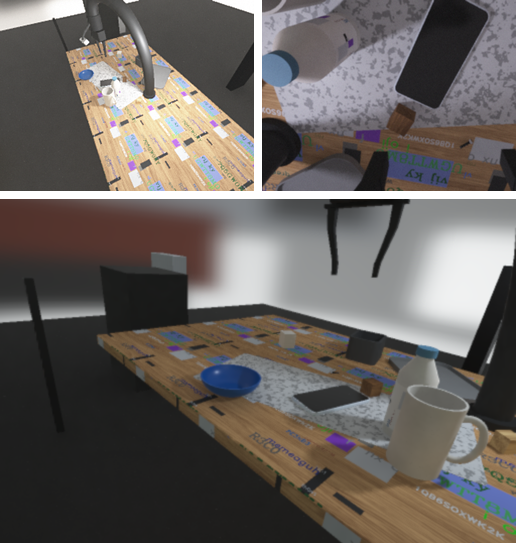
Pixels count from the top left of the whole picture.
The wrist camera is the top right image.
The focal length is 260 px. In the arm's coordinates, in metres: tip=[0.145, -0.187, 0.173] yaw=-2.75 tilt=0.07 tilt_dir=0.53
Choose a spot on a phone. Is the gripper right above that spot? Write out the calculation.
Phone: at (440, 50)
Going straight down, the gripper lands at: (443, 51)
Error right in the picture ≈ -0.004 m
Error up in the picture ≈ 0.002 m
Picture right, in the arm's axes = (cos(yaw), sin(yaw)) = (cos(-2.75), sin(-2.75)) = (-0.924, -0.382)
Picture up, in the arm's axes = (-sin(yaw), cos(yaw)) = (0.382, -0.924)
Move = error right × picture right + error up × picture up = -0.004 × (-0.924, -0.382) + 0.002 × (0.382, -0.924) = (0.004, 0.000) m
Target = tip + move = (0.145, -0.187) + (0.004, 0.000) = (0.149, -0.187) m
Distance to move = √(0.004² + 0.000²) = 0.004 m
Lined up (within 0.02 m)? 0.004 < 0.02, so yes
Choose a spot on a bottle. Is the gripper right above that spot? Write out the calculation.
Bottle: at (309, 49)
Going straight down, the gripper lands at: (443, 51)
Error right in the picture ≈ -0.127 m
Error up in the picture ≈ 0.032 m
Picture right, in the arm's axes = (cos(yaw), sin(yaw)) = (cos(-2.75), sin(-2.75)) = (-0.924, -0.382)
Picture up, in the arm's axes = (-sin(yaw), cos(yaw)) = (0.382, -0.924)
Move = error right × picture right + error up × picture up = -0.127 × (-0.924, -0.382) + 0.032 × (0.382, -0.924) = (0.130, 0.019) m
Target = tip + move = (0.145, -0.187) + (0.130, 0.019) = (0.275, -0.168) m
Distance to move = √(0.130² + 0.019²) = 0.131 m
Lined up (within 0.02 m)? 0.131 ≥ 0.02, so no
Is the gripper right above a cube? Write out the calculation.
Cube: at (401, 119)
Going straight down, the gripper lands at: (443, 51)
Error right in the picture ≈ -0.061 m
Error up in the picture ≈ -0.096 m
Picture right, in the arm's axes = (cos(yaw), sin(yaw)) = (cos(-2.75), sin(-2.75)) = (-0.924, -0.382)
Picture up, in the arm's axes = (-sin(yaw), cos(yaw)) = (0.382, -0.924)
Move = error right × picture right + error up × picture up = -0.061 × (-0.924, -0.382) + (-0.096) × (0.382, -0.924) = (0.020, 0.112) m
Target = tip + move = (0.145, -0.187) + (0.020, 0.112) = (0.165, -0.075) m
Distance to move = √(0.020² + 0.112²) = 0.114 m
Lined up (within 0.02 m)? 0.114 ≥ 0.02, so no
